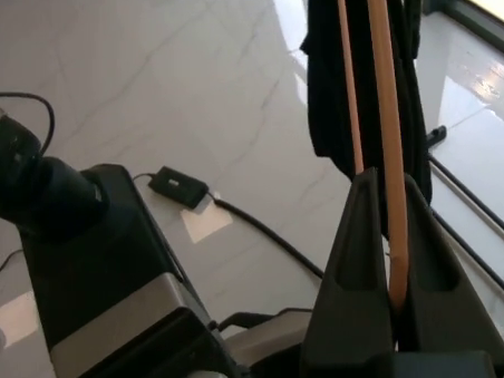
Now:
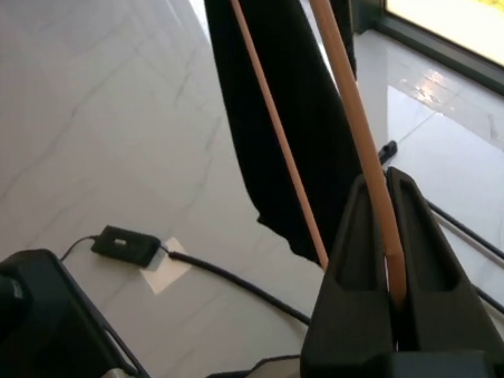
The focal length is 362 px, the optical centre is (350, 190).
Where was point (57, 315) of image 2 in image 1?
[125, 221]
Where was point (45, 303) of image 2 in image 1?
[116, 210]
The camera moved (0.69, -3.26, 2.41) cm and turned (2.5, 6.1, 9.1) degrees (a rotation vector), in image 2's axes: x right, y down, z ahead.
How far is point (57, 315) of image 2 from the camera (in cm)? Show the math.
Same point in image 1: (125, 221)
Lens distortion: too large to triangulate
Depth by eye: about 40.8 cm
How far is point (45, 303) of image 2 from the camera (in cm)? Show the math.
Same point in image 1: (116, 210)
Lens distortion: too large to triangulate
Depth by eye: about 41.5 cm
